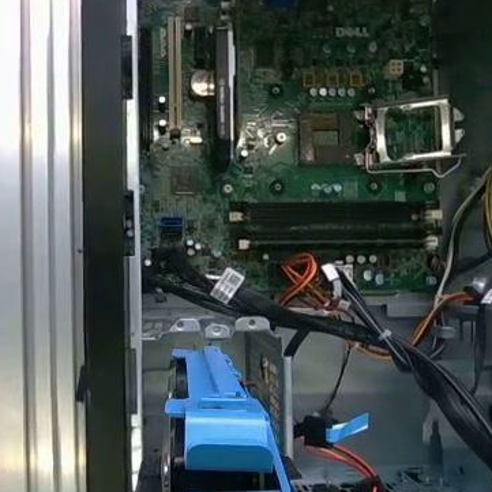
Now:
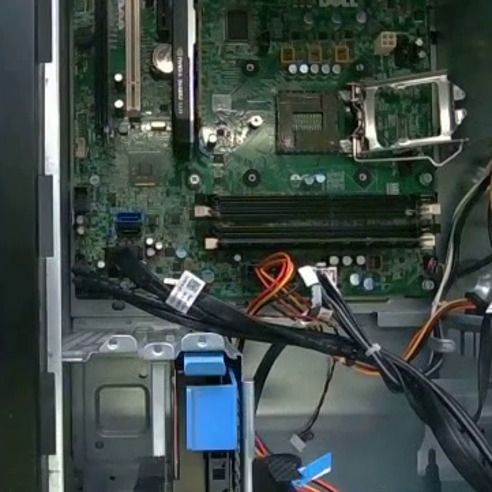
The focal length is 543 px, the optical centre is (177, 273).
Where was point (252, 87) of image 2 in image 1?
[278, 108]
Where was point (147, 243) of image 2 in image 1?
[188, 244]
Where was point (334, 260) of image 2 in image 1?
[350, 259]
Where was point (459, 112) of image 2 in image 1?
[459, 131]
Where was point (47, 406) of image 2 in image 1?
[130, 375]
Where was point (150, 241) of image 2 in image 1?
[190, 243]
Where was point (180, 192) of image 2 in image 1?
[215, 200]
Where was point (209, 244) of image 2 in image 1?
[242, 245]
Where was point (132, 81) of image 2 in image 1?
[175, 103]
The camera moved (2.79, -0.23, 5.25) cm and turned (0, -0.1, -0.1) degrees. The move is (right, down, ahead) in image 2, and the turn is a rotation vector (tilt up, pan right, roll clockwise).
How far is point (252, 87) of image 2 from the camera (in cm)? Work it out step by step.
In image 1: (278, 108)
Lens distortion: small
Corrected for the turn = (278, 108) rotated by (0, 0.1, 0.1) degrees = (279, 108)
Parallax in x = 279 - 252 = 27 px
Pixels from centre = 279 - 177 = 102 px
Depth = (focal length * move right - pixels from centre * move ahead) / parallax = (543 * 2.79 - 102 * 5.25) / 27 = (1514.97 - 535.5) / 27 = 979.47 / 27 = 36.3 cm
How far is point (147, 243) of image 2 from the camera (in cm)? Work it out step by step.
In image 1: (188, 244)
Lens distortion: small
Corrected for the turn = (188, 244) rotated by (0, 0.1, 0.1) degrees = (189, 244)
Parallax in x = 189 - 147 = 42 px
Pixels from centre = 189 - 177 = 12 px
Depth = (focal length * move right - pixels from centre * move ahead) / parallax = (543 * 2.79 - 12 * 5.25) / 42 = (1514.97 - 63) / 42 = 1451.97 / 42 = 34.6 cm
